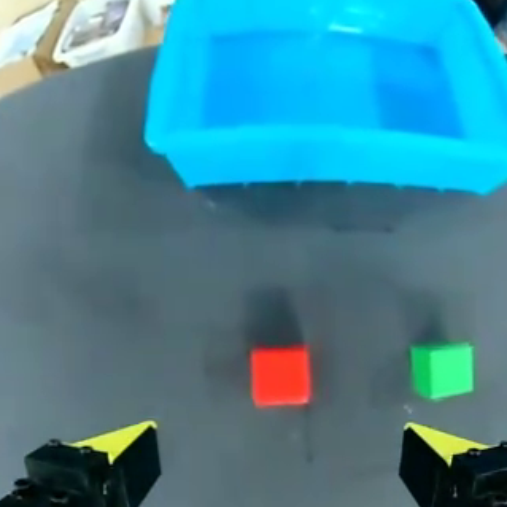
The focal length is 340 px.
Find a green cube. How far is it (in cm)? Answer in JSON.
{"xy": [441, 367], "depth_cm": 17.9}
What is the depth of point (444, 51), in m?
0.21
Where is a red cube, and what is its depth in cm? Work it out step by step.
Location: (282, 369)
Opposite edges: (251, 378), (308, 375)
Size in pixels = √((308 - 251)² + (378 - 375)²) = 57 px
Real size ≈ 3.1 cm
Distance from the camera = focal length · real size / size in pixels = 340 · 3.1 / 57 = 18.5 cm
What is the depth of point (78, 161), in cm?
21.0
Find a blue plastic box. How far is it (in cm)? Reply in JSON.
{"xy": [302, 73], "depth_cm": 21.4}
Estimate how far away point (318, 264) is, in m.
0.21
